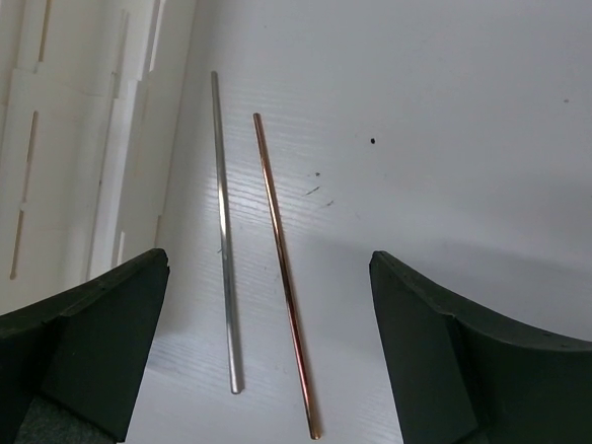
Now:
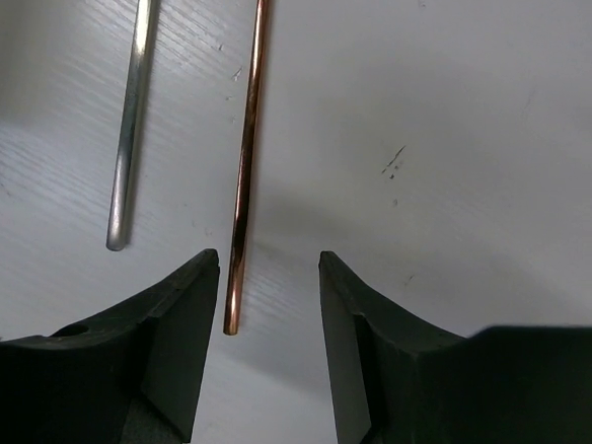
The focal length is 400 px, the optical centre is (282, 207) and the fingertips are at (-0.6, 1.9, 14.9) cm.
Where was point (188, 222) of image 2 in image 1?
[273, 367]
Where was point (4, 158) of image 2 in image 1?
[174, 353]
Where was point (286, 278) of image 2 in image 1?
[346, 396]
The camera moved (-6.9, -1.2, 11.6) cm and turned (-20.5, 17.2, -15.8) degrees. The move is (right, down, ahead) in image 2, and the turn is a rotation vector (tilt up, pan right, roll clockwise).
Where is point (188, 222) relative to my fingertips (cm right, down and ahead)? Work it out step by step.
In image 1: (273, 367)
Lens distortion: small
Without the rotation = (273, 367) rotated by (20.5, -17.2, 15.8) degrees = (129, 197)
Disparity in x = 129 - 188 = -59 px
Pixels from centre = 129 - 282 = -153 px
Depth = (focal length * move right - pixels from centre * move ahead) / disparity = (400 * (-6.9) - (-153) * 11.6) / (-59) = (-2760 - (-1774.8)) / (-59) = -985.2 / (-59) = 16.7 cm
Right of the camera = (x - centre x) * depth / focal length = (188 - 282) * 16.7 / 400 = -3.9 cm
Down from the camera = (y - centre y) * depth / focal length = (222 - 207) * 16.7 / 400 = 0.6 cm
Offset = (right, down, depth) - fingertips = (-3.9, 0.6, 16.7) - (-0.6, 1.9, 14.9) = (-3.3, -1.3, 1.8) cm
If I closed now, would that point be between the fingertips? no
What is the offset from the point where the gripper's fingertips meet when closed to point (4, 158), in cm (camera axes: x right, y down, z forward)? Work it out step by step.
In image 1: (174, 353)
Lens distortion: small, but the parallax is too slight for a reliable depth
Depth: about 15.8 cm
Right of the camera: about -11.2 cm
Down from the camera: about -2.0 cm
Offset = (right, down, depth) - fingertips = (-11.2, -2.0, 15.8) - (-0.6, 1.9, 14.9) = (-10.6, -3.9, 0.9) cm
If I closed now, would that point be between the fingertips? no
